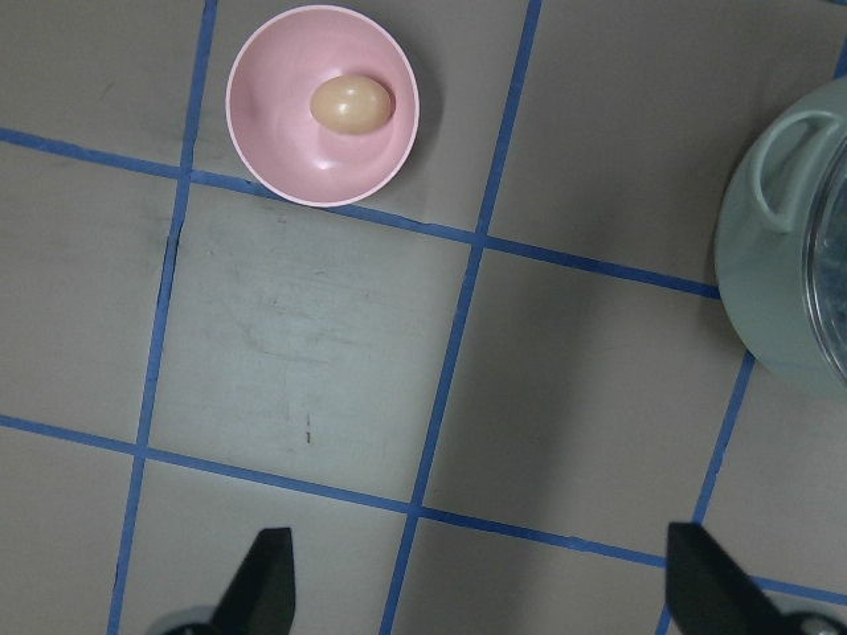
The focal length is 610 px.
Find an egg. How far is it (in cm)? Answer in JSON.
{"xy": [351, 105], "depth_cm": 44.6}
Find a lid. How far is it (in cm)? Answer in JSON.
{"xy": [827, 225], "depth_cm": 36.6}
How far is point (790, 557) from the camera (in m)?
0.534
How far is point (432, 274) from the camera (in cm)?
50.1
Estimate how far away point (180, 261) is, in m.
0.503
